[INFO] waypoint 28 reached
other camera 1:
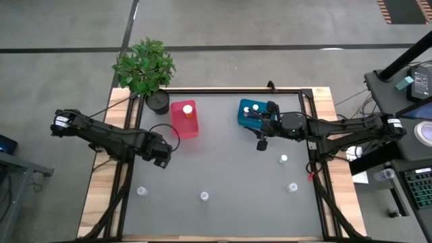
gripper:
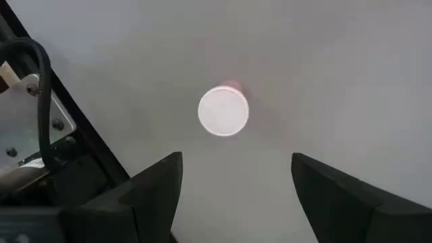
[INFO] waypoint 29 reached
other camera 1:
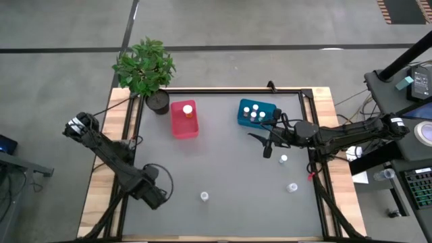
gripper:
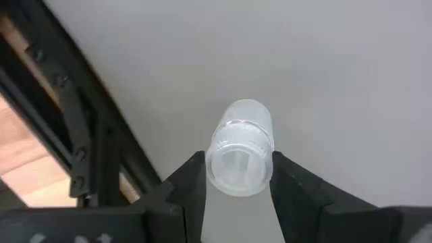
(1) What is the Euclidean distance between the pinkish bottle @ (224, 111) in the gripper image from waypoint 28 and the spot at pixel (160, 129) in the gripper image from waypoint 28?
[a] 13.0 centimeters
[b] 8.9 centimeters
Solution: b
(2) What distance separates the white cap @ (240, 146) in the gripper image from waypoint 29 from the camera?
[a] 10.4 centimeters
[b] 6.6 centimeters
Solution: a
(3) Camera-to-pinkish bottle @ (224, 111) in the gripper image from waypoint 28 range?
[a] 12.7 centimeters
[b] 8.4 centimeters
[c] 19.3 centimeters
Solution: a
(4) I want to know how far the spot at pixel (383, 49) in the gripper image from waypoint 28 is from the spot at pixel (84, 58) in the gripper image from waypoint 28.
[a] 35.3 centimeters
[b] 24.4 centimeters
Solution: b
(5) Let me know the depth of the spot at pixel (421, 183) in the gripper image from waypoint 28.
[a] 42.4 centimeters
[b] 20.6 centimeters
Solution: b
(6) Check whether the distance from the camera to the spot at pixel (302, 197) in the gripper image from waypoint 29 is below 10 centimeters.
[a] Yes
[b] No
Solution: a
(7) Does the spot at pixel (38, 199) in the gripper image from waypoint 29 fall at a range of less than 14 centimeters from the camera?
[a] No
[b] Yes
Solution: a
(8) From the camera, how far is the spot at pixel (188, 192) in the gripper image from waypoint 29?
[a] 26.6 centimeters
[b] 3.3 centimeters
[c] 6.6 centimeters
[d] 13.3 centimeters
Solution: c
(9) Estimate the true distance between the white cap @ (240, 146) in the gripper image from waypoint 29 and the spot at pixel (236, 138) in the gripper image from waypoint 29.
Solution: 0.5 centimeters
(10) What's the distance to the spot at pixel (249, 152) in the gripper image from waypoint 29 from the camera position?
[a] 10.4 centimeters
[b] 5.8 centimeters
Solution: a
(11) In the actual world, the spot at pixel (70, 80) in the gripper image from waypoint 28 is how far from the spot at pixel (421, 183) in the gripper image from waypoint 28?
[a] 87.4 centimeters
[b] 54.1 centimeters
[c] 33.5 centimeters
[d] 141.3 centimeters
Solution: c
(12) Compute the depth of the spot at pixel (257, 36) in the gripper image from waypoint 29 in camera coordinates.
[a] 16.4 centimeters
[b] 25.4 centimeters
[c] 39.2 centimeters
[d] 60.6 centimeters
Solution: a
